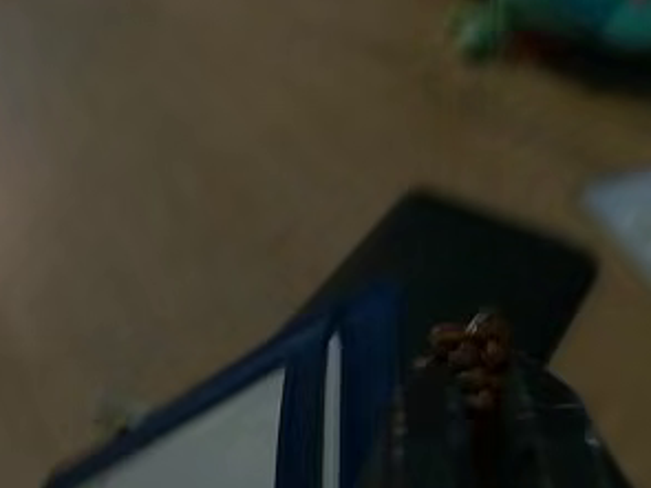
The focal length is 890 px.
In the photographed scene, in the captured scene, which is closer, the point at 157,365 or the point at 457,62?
the point at 157,365

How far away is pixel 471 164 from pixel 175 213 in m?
0.10

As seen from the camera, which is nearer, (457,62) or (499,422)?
(499,422)

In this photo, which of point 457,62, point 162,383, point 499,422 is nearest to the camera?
point 499,422

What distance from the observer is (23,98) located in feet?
1.13

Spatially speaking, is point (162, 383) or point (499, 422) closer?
point (499, 422)

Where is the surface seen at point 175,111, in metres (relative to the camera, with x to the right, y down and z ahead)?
(-0.055, -0.049, 0.340)

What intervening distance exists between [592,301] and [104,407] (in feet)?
0.46

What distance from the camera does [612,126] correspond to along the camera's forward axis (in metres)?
0.33

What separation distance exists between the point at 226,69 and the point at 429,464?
30.7cm

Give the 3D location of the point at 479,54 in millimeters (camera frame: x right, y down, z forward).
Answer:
(67, -82, 380)

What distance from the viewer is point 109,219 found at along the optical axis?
0.943 feet

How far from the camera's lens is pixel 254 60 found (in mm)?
374

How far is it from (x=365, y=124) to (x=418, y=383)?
0.25 m

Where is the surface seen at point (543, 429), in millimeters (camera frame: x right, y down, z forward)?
(21, 18, 83)

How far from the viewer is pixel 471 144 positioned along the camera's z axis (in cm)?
32.4

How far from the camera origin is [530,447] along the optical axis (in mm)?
81

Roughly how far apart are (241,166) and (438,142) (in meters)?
0.07

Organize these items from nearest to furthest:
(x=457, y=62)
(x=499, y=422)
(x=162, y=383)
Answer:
(x=499, y=422), (x=162, y=383), (x=457, y=62)

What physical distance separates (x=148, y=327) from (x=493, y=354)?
0.16 meters

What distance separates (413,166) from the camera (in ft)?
1.03

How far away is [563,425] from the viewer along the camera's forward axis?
84 millimetres

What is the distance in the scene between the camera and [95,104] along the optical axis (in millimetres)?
342
